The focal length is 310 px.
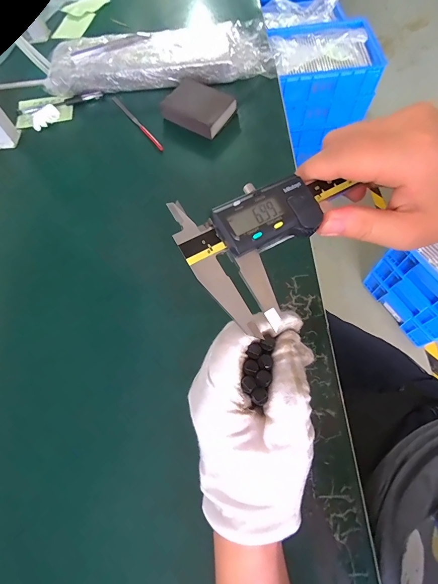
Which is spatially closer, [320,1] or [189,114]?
[189,114]

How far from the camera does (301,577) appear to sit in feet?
0.85

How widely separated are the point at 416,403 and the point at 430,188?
0.29 metres

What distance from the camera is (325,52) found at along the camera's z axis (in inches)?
40.37

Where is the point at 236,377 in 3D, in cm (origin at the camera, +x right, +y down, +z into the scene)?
(0.9, 4.3, 15.6)

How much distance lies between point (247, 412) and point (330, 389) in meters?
0.19

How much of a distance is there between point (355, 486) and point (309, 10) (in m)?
1.58

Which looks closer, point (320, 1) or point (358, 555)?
point (358, 555)

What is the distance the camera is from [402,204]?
0.18 meters

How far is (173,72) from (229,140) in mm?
151

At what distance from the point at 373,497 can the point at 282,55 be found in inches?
48.64

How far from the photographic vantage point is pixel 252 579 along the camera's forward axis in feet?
0.54

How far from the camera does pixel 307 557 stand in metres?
0.26

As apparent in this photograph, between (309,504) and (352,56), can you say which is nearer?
(309,504)

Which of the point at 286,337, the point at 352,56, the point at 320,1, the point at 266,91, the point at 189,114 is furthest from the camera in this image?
the point at 320,1

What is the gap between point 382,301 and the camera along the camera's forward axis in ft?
3.41

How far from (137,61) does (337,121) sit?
0.91m

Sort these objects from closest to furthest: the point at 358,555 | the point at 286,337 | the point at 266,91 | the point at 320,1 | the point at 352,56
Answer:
the point at 286,337 < the point at 358,555 < the point at 266,91 < the point at 352,56 < the point at 320,1

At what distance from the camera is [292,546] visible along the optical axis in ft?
0.88

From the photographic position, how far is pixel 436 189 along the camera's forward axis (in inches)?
6.37

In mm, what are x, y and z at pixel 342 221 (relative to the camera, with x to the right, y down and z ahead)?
(70, -40, 175)

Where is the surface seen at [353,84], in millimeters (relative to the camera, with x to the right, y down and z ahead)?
(452, -696, 1030)

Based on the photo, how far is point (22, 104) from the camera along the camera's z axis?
0.51 metres
